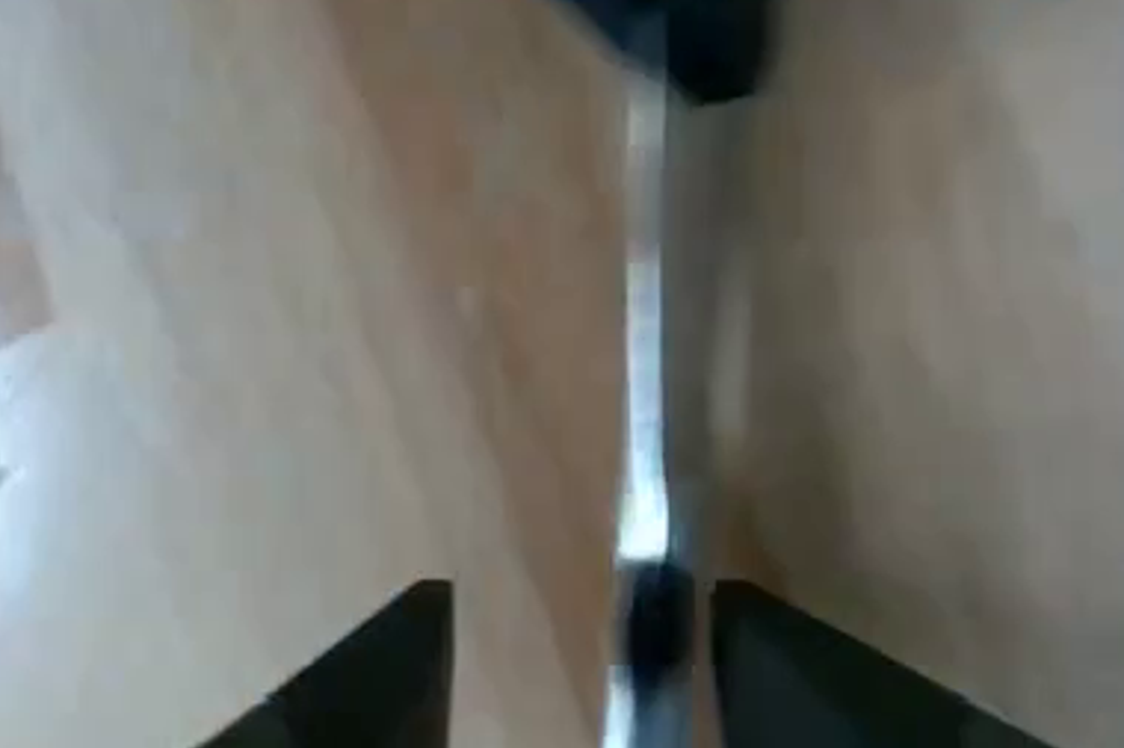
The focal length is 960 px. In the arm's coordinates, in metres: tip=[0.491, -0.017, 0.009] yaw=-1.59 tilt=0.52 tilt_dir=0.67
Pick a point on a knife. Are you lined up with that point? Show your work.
Knife: at (649, 379)
Where the gripper would land: (616, 607)
Offset right in the image ≈ 0.004 m
Offset up in the image ≈ 0.028 m
Image right, in the arm's axes = (cos(yaw), sin(yaw)) = (cos(-1.59), sin(-1.59)) = (-0.019, -1.000)
Image up, in the arm's axes = (-sin(yaw), cos(yaw)) = (1.000, -0.019)
Move = offset right × image right + offset up × image up = 0.004 × (-0.019, -1.000) + 0.028 × (1.000, -0.019) = (0.028, -0.005) m
Target = tip + move = (0.491, -0.017) + (0.028, -0.005) = (0.519, -0.022) m
Length of the move = √(0.028² + (-0.005)²) = 0.028 m
Lined up (within 0.02 m)? 0.028 ≥ 0.02, so no
